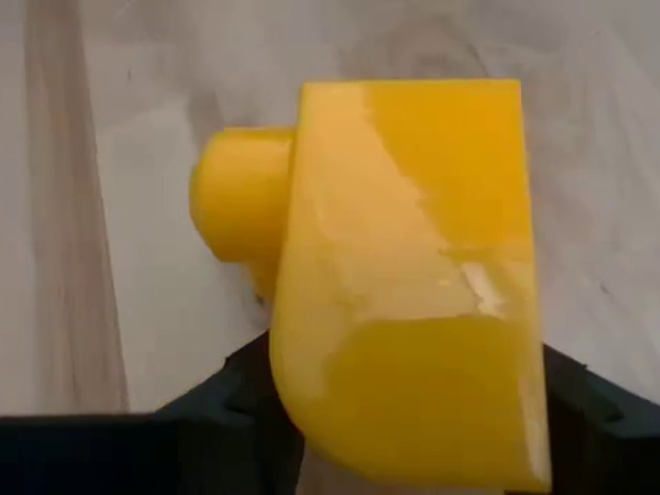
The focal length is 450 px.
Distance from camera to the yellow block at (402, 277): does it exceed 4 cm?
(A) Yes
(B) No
(A)
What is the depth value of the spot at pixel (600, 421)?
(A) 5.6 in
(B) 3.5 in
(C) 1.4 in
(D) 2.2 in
(D)
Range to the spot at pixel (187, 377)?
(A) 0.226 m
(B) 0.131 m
(B)
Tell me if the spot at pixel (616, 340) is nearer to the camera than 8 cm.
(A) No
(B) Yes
(A)
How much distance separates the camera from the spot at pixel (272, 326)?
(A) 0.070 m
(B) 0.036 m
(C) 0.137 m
(A)
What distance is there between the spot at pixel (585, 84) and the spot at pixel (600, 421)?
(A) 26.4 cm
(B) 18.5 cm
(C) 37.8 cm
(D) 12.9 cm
(D)
